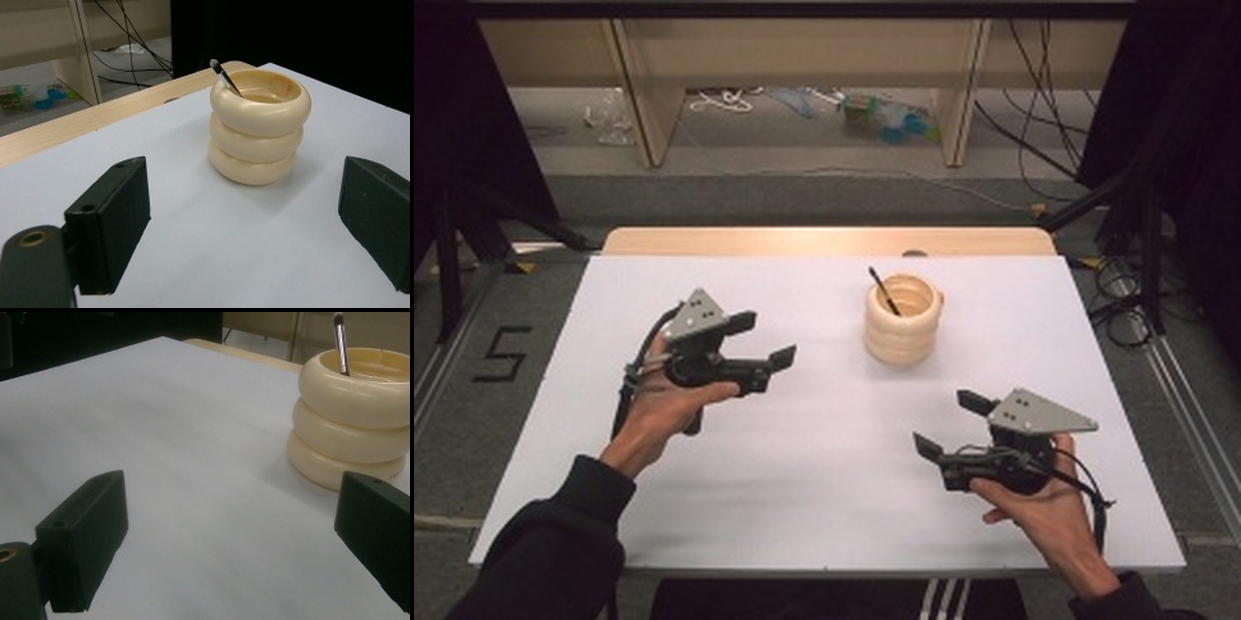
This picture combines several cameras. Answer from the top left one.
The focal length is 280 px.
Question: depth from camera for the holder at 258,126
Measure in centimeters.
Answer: Somewhere near 25.1 cm.

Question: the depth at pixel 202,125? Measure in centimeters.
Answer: About 39.8 cm from the camera.

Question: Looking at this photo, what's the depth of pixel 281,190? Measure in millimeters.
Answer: Roughly 300 mm from the viewpoint.

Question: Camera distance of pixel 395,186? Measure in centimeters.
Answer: It's 7.3 cm away.

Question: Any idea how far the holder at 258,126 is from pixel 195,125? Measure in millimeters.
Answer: It's about 159 mm.

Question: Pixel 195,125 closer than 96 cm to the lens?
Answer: yes

